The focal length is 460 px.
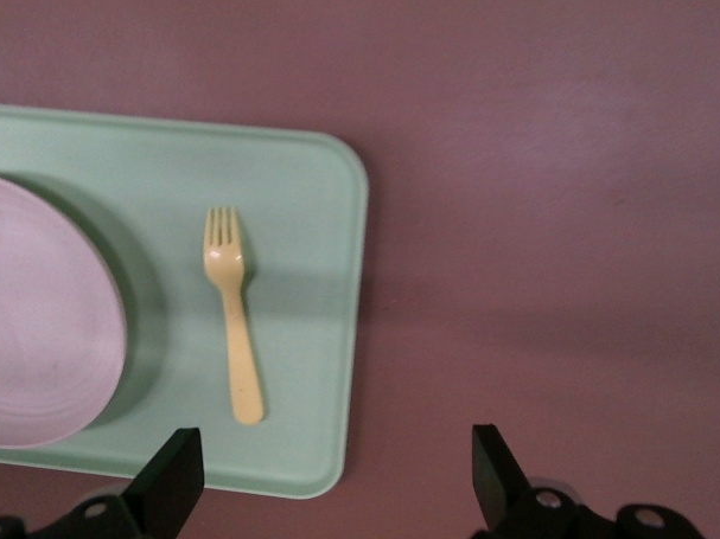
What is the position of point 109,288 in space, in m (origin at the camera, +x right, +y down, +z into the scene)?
(-0.166, 0.013, 0.306)

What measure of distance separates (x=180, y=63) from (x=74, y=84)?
0.235 ft

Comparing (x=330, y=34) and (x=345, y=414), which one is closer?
(x=330, y=34)

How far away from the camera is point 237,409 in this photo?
1.100ft

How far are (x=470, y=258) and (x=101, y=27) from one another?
0.270 m

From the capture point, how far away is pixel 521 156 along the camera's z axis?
278 millimetres

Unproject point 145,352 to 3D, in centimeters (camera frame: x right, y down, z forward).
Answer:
(-15.5, 6.0, 33.4)

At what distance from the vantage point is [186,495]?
5.40 inches

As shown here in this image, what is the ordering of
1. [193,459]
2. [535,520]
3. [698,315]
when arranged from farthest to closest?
[698,315]
[193,459]
[535,520]

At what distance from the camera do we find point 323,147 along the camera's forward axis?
285 millimetres

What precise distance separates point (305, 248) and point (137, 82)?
0.482 feet

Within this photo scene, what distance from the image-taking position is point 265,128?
28.5 cm

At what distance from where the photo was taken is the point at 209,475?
35.7 centimetres

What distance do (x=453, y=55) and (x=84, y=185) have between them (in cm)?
25.0

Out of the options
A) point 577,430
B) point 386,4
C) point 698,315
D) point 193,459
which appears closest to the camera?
point 193,459

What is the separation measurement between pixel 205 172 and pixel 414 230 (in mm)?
139

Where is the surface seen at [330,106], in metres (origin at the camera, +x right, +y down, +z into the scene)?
(-0.018, -0.100, 0.280)

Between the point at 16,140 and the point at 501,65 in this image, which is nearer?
the point at 501,65

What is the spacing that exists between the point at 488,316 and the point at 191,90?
24.0 centimetres

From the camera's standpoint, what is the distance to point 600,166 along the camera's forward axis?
276 millimetres

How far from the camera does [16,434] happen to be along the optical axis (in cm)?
34.6

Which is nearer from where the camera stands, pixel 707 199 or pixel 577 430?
pixel 707 199

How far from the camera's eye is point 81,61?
0.285 metres
